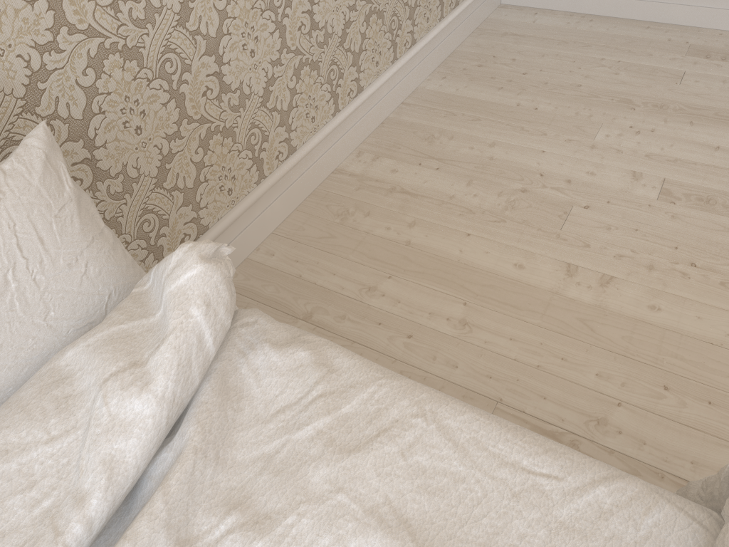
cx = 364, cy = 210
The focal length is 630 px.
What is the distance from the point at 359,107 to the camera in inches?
78.9

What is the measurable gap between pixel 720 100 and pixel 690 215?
0.64 metres

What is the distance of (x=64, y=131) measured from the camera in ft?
3.70

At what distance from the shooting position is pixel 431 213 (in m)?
1.75

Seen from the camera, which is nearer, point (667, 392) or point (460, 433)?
point (460, 433)

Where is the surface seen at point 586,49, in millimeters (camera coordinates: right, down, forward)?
(859, -621, 2427)

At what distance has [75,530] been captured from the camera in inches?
23.5

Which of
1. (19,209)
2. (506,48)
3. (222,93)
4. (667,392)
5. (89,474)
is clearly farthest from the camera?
(506,48)

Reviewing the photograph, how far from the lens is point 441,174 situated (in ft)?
6.19

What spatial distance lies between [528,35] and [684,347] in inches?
62.9

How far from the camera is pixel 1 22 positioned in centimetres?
98

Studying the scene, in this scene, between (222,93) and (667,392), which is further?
(222,93)

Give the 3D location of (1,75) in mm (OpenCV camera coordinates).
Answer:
(-581, -216, 1005)

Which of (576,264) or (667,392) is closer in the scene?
(667,392)

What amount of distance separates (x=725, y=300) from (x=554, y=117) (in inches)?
33.5

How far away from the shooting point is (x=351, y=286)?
61.5 inches

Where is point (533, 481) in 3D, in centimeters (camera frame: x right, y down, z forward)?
(18, 28, 65)

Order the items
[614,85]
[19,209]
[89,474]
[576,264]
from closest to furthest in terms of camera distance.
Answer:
[89,474] < [19,209] < [576,264] < [614,85]

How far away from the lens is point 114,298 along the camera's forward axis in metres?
0.84

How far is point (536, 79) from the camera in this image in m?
2.28

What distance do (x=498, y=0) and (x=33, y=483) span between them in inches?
105

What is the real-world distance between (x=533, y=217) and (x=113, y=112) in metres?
1.08

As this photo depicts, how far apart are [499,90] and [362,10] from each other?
2.08ft
